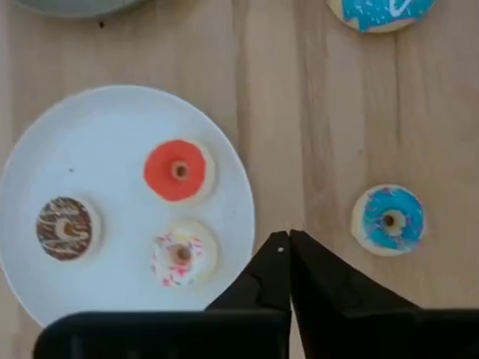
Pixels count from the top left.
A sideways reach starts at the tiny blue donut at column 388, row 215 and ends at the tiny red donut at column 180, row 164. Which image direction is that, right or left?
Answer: Left
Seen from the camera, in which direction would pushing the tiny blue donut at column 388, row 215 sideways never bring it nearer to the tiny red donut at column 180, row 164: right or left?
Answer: Right
